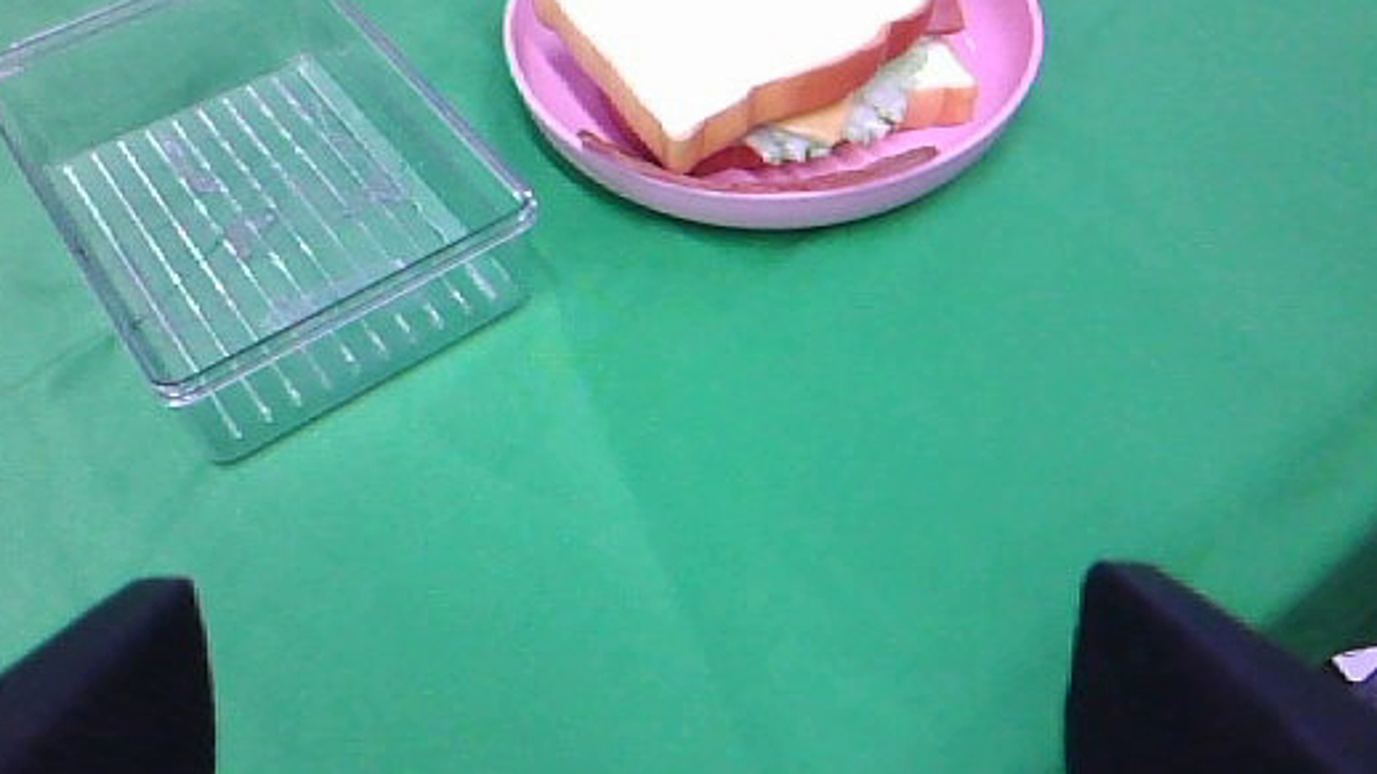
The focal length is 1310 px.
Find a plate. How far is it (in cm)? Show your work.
Location: (844, 187)
Opposite edges: (506, 43), (1043, 43)
Size in pixels = 1043 - 506 = 537 px
Actual size ~ 20.6 cm
Depth = focal length * actual size / size in pixels = 1310 * 20.6 / 537 = 50.3 cm
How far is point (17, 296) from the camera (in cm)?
47.5
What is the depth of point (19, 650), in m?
0.388
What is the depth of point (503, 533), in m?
0.407
